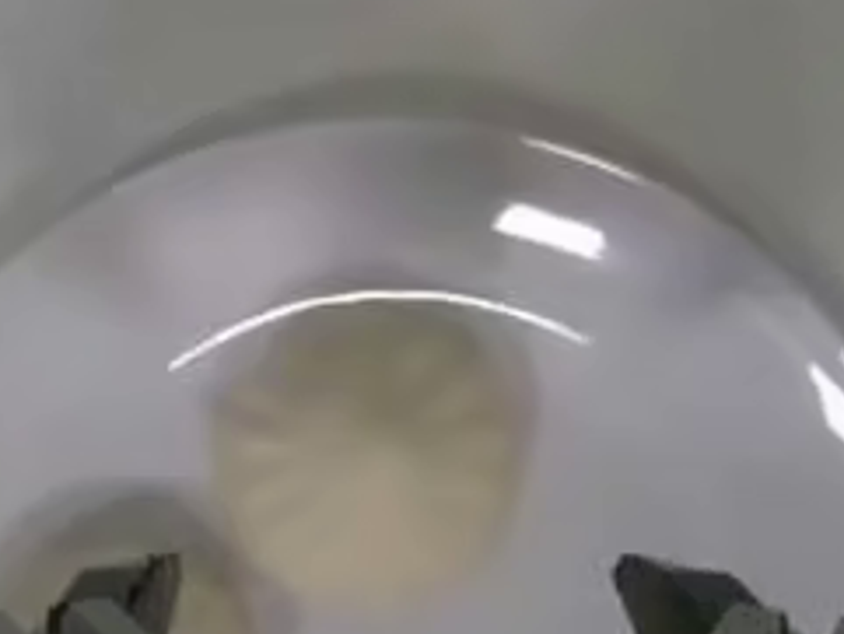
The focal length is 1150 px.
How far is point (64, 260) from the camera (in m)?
0.289
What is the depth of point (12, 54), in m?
0.316
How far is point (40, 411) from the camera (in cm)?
29.1
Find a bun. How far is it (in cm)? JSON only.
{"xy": [358, 460], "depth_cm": 30.7}
